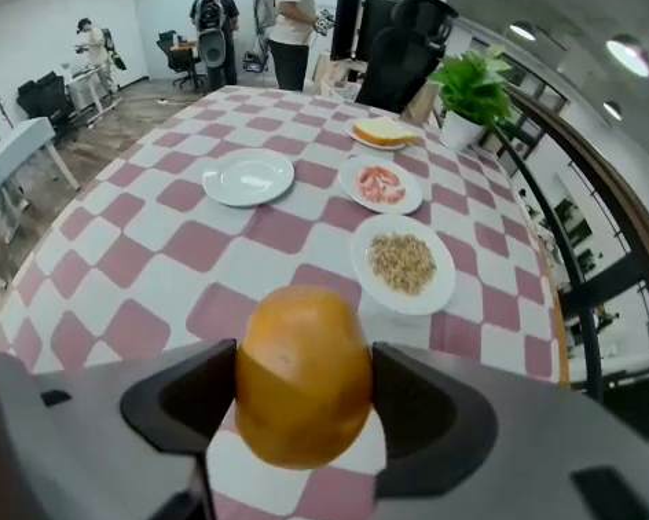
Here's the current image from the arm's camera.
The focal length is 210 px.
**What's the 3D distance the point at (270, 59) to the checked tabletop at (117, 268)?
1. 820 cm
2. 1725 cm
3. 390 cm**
3. 390 cm

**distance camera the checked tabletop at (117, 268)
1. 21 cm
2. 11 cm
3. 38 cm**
1. 21 cm

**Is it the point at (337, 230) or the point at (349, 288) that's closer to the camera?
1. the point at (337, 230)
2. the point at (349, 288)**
2. the point at (349, 288)

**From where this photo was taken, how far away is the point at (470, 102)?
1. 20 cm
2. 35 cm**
2. 35 cm

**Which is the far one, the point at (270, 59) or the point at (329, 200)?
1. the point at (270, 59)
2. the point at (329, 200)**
1. the point at (270, 59)

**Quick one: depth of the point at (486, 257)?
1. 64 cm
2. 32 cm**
2. 32 cm

